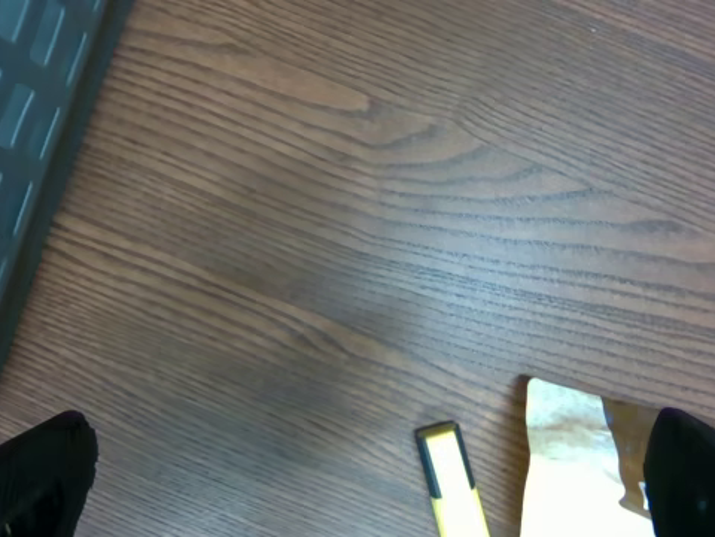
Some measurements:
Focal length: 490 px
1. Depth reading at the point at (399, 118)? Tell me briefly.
I'd estimate 27.2 cm.
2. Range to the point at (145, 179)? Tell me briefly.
It's 26.6 cm away.
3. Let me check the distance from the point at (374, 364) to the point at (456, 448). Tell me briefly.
I get 6.2 cm.
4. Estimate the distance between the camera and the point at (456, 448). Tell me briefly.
Around 25.9 cm.
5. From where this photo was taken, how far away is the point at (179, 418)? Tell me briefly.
Roughly 26.3 cm from the viewpoint.
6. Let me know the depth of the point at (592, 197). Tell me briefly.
It's roughly 27.4 cm from the lens.
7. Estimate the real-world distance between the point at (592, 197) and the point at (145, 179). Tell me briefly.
Straight line: 25.1 cm.
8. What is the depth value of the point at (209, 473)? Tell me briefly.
26.3 cm.
